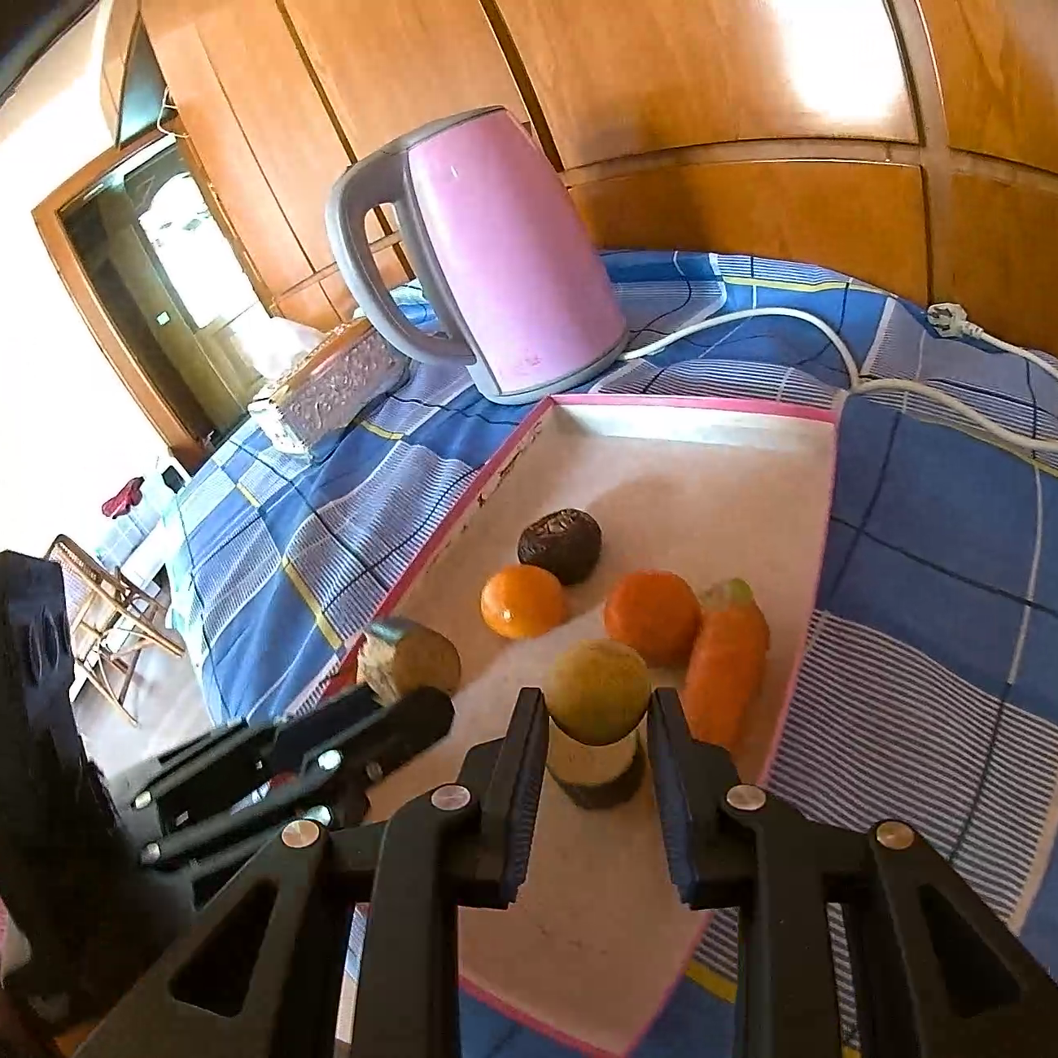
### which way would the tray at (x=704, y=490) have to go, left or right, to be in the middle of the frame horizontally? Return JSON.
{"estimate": "left"}

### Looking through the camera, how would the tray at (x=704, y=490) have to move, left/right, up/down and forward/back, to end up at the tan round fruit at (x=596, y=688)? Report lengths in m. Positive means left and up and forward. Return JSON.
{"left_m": 0.059, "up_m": -0.069, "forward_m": -0.154}

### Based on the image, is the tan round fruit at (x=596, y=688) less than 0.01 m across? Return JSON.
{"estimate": false}

